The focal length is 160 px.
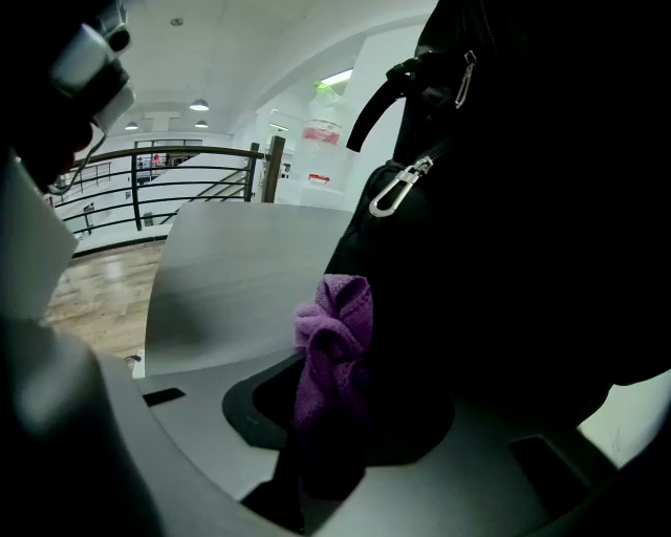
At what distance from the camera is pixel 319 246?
1.165ft

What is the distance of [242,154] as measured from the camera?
4.754 ft

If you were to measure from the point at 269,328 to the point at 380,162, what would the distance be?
0.864m

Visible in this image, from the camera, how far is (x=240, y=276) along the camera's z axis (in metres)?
0.204

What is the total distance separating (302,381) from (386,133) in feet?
3.176

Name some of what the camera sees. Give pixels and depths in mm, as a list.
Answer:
- bunched purple cloth (337, 337): 82 mm

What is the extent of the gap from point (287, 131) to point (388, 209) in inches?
204.83

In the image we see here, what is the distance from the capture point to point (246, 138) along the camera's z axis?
10.147 ft

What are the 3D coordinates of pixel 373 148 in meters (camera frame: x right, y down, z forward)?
(0.181, -0.639, 0.699)

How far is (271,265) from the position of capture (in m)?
0.245

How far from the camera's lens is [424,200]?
0.234 ft

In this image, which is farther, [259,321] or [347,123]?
[347,123]

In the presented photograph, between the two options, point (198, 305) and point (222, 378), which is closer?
point (222, 378)

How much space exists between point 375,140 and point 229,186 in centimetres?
299.5

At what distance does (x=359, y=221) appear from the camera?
10.3cm

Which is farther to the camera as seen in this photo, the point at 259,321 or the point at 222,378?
the point at 259,321

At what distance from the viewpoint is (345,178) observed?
82.2cm

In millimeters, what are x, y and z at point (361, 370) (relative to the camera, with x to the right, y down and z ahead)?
(12, 54, 77)
